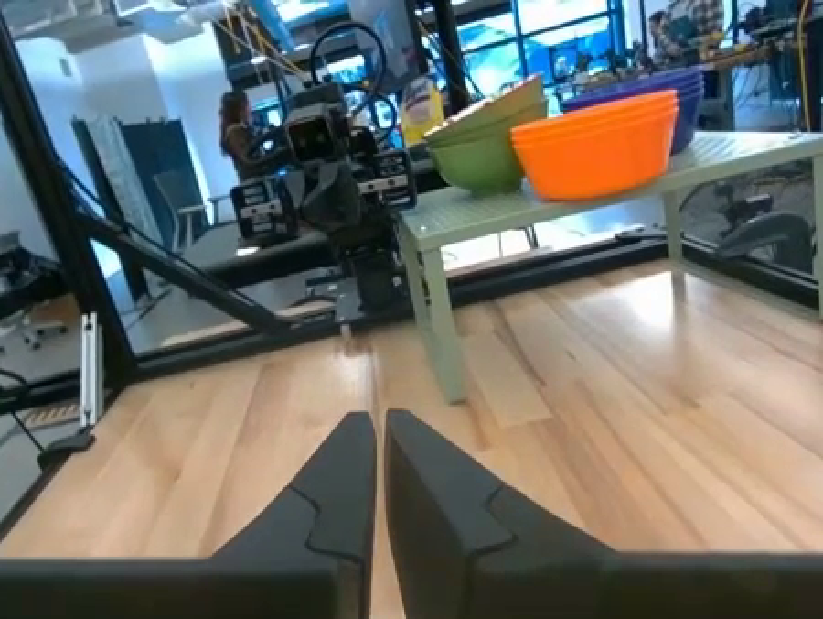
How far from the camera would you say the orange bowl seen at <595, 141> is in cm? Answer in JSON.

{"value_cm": 43.6}

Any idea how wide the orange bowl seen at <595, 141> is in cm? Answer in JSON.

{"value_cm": 7.0}

